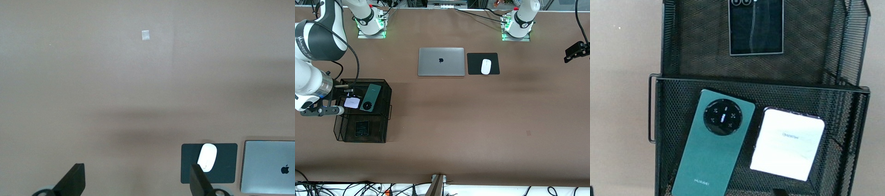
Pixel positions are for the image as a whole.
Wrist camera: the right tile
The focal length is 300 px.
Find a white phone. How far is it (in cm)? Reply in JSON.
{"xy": [788, 143], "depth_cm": 36.8}
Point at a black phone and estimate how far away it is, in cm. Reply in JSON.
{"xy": [756, 23], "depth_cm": 47.3}
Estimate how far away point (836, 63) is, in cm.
44.3
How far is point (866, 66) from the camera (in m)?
0.483
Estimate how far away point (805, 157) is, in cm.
37.1
